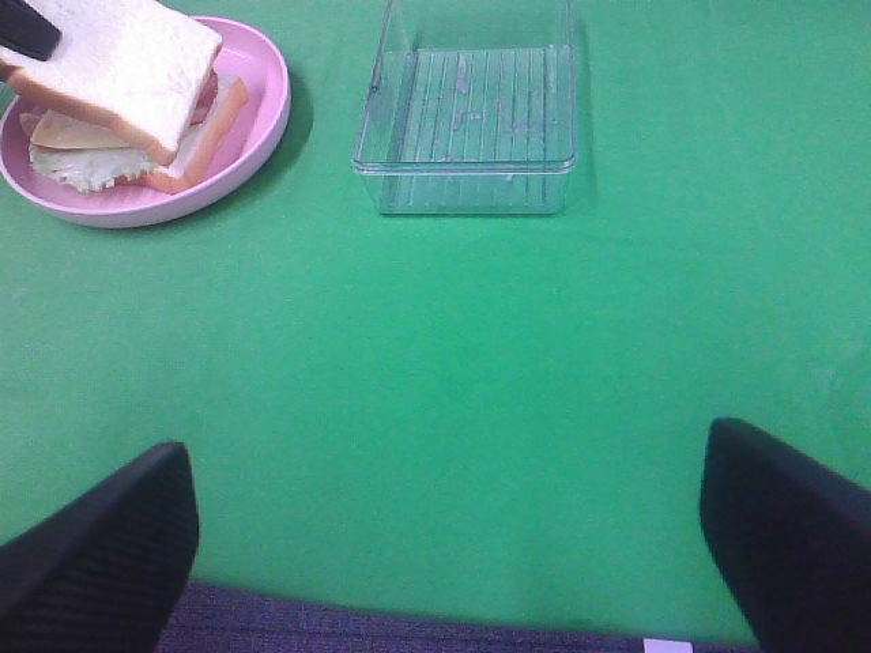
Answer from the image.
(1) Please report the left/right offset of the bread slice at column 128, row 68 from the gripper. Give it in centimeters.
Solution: Something like 18.1 cm to the left.
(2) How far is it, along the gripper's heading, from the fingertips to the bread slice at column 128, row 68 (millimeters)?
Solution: 349 mm.
